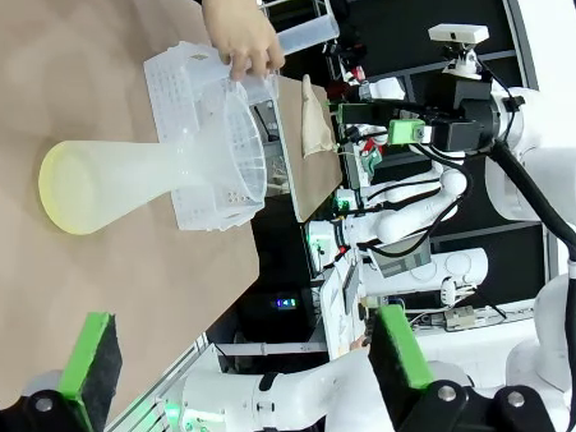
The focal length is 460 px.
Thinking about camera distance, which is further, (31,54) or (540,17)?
(540,17)

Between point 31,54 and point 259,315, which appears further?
point 259,315

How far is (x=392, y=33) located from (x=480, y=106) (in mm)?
4451

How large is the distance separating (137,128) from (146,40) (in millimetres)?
162

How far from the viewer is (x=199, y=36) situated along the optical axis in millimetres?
867

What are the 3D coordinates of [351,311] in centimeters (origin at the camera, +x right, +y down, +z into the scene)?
(34.2, 50.5, 240.9)

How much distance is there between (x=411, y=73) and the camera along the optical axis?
14.806 ft

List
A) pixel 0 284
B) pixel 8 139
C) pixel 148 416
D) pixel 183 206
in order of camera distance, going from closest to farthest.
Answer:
pixel 0 284, pixel 8 139, pixel 183 206, pixel 148 416

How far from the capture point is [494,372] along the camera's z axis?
3.765m

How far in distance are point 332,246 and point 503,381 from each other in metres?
2.754

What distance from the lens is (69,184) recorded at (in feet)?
1.541

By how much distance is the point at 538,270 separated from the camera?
454.2 cm

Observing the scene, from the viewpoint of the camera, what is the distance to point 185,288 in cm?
67.9

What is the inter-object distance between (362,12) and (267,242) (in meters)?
3.489

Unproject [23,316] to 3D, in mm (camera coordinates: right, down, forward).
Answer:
(-247, 98, 380)

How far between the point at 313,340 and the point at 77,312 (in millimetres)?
1730

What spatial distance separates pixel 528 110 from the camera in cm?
51.8

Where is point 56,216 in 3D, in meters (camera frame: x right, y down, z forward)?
(-0.242, 0.003, 0.444)

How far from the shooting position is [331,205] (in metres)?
2.455

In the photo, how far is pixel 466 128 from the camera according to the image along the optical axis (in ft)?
1.502

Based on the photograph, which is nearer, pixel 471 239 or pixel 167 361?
pixel 167 361

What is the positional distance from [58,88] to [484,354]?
448.4 centimetres

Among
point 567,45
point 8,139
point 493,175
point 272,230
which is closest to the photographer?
point 8,139
